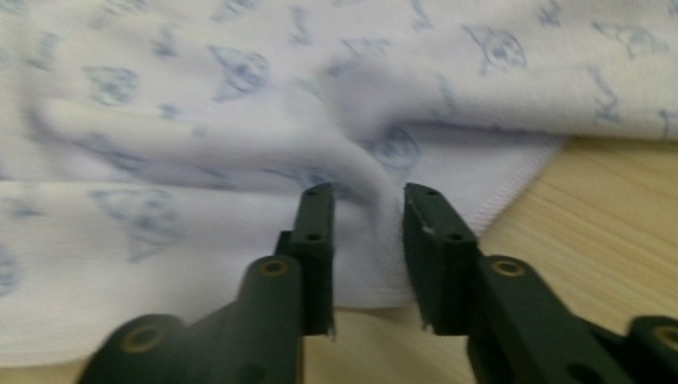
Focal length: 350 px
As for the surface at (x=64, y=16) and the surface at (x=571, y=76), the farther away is the surface at (x=64, y=16).
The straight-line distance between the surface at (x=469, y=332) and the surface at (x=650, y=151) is 12.5 cm.
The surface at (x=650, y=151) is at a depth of 13.9 cm.
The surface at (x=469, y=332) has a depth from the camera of 7.5 cm.
